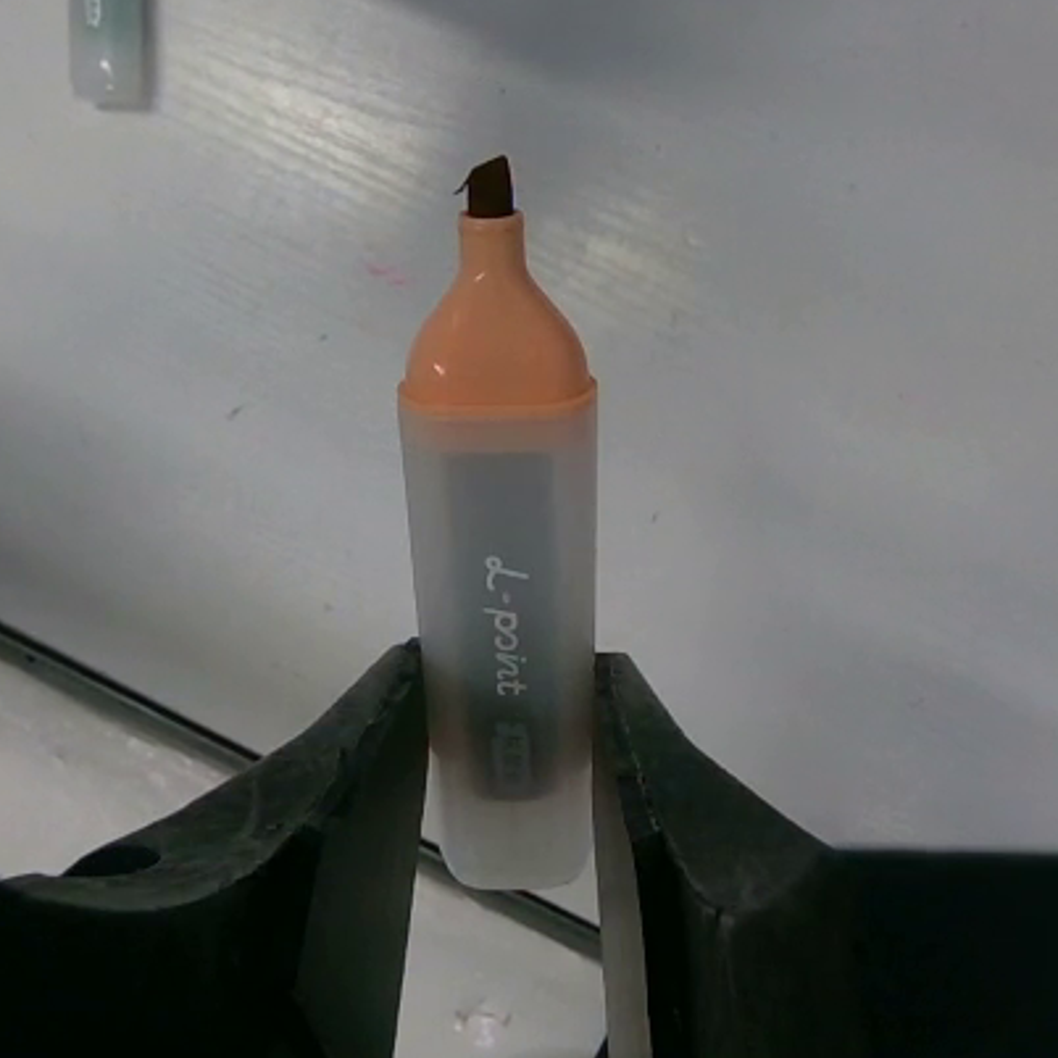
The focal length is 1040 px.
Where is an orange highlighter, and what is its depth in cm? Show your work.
Location: (501, 390)
Endpoints: (411, 523), (593, 523)
Apparent span = 593 - 411 = 182 px
Physical span ≈ 2.2 cm
Depth = focal length × physical span / apparent span = 1040 × 2.2 / 182 = 12.6 cm
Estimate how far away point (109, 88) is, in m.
0.330
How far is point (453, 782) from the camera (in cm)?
14.0
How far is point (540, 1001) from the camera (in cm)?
35.8
